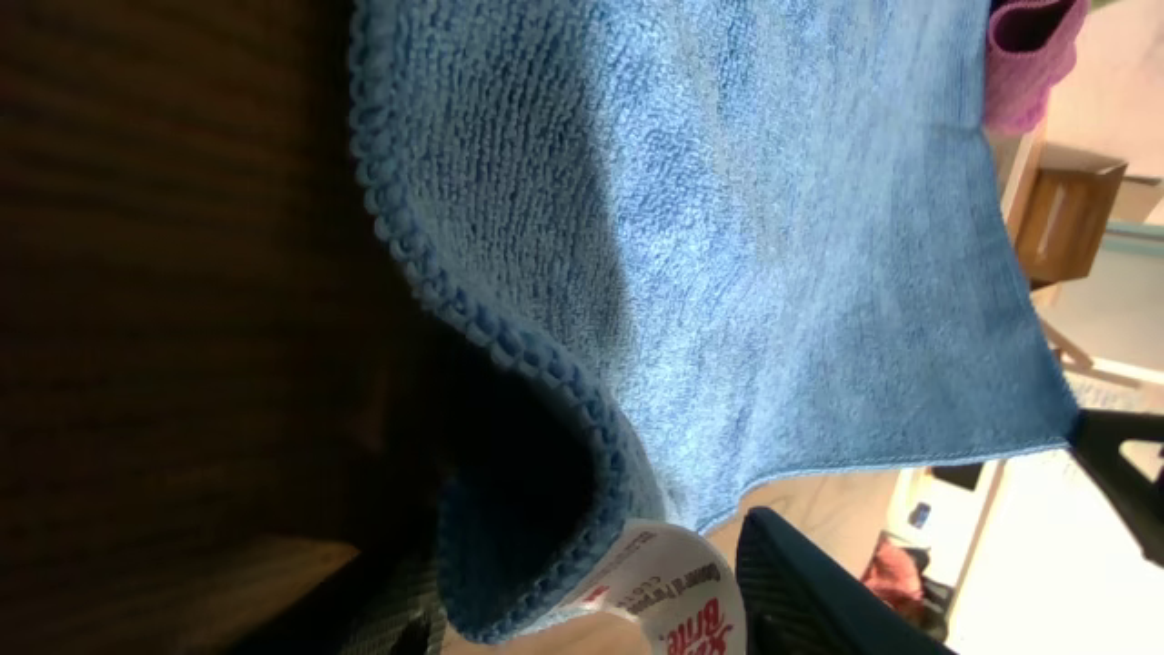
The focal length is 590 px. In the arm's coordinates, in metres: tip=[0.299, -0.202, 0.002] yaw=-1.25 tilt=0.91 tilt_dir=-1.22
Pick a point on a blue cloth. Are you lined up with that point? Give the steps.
Blue cloth: pixel (677, 179)
Spot straight below the gripper: (579, 537)
Error right in the image ~ 0.050 m
Error up in the image ~ 0.049 m
Image right, in the arm's axes = (cos(yaw), sin(yaw)) = (cos(-1.25), sin(-1.25)) = (0.315, -0.949)
Image up, in the arm's axes = (-sin(yaw), cos(yaw)) = (0.949, 0.315)
Move = error right * image right + error up * image up = 0.050 * (0.315, -0.949) + 0.049 * (0.949, 0.315) = (0.062, -0.032) m
New position = tip + move = (0.299, -0.202) + (0.062, -0.032) = (0.361, -0.234) m
Length of the move = sqrt(0.062**2 + (-0.032)**2) = 0.070 m
Lined up (within 0.02 m)? 0.070 >= 0.02, so no
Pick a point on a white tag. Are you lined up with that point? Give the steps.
White tag: pixel (661, 581)
Spot straight below the gripper: (579, 537)
Error right in the image ~ 0.003 m
Error up in the image ~ -0.002 m
Image right, in the arm's axes = (cos(yaw), sin(yaw)) = (cos(-1.25), sin(-1.25)) = (0.315, -0.949)
Image up, in the arm's axes = (-sin(yaw), cos(yaw)) = (0.949, 0.315)
Move = error right * image right + error up * image up = 0.003 * (0.315, -0.949) + (-0.002) * (0.949, 0.315) = (-0.001, -0.003) m
New position = tip + move = (0.299, -0.202) + (-0.001, -0.003) = (0.298, -0.205) m
Length of the move = sqrt((-0.001)**2 + (-0.003)**2) = 0.003 m
Lined up (within 0.02 m)? 0.003 < 0.02, so yes
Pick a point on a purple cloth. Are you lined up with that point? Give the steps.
Purple cloth: pixel (1032, 30)
Spot straight below the gripper: (579, 537)
Error right in the image ~ 0.440 m
Error up in the image ~ 0.089 m
Image right, in the arm's axes = (cos(yaw), sin(yaw)) = (cos(-1.25), sin(-1.25)) = (0.315, -0.949)
Image up, in the arm's axes = (-sin(yaw), cos(yaw)) = (0.949, 0.315)
Move = error right * image right + error up * image up = 0.440 * (0.315, -0.949) + 0.089 * (0.949, 0.315) = (0.223, -0.390) m
New position = tip + move = (0.299, -0.202) + (0.223, -0.390) = (0.522, -0.592) m
Length of the move = sqrt(0.223**2 + (-0.390)**2) = 0.449 m
Lined up (within 0.02 m)? 0.449 >= 0.02, so no
